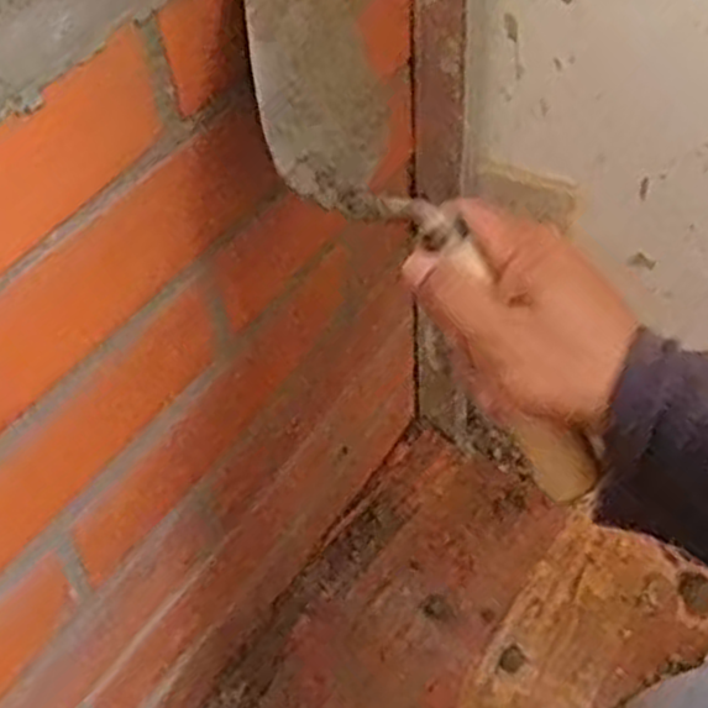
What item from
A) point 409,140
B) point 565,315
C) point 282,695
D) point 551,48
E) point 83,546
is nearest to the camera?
point 565,315

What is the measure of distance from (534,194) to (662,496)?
23.7 cm

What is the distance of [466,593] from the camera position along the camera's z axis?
718 mm

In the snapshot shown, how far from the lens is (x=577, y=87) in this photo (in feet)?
1.792

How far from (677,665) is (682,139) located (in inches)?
14.38

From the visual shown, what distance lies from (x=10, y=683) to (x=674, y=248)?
0.427 m

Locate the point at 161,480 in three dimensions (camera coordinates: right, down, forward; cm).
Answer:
(-9.9, 6.5, 51.8)

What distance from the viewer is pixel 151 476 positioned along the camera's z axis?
50.9cm

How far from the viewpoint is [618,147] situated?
0.559m

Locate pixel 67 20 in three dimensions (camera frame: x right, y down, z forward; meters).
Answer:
(-0.105, -0.122, 0.355)

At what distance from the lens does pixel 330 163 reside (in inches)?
17.24

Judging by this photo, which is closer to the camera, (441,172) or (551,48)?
(551,48)

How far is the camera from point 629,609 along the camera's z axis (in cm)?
71.2

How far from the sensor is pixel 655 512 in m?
0.438

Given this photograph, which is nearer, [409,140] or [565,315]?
[565,315]

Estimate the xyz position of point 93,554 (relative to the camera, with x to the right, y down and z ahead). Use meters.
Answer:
(-0.127, 0.097, 0.495)

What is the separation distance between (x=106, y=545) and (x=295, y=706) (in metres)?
0.242

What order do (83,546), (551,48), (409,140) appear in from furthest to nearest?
(409,140), (551,48), (83,546)

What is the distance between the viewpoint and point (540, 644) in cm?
69.4

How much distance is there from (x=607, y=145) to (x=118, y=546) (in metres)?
0.345

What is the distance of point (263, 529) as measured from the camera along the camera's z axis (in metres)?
0.725

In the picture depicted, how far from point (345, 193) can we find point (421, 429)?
1.221 ft
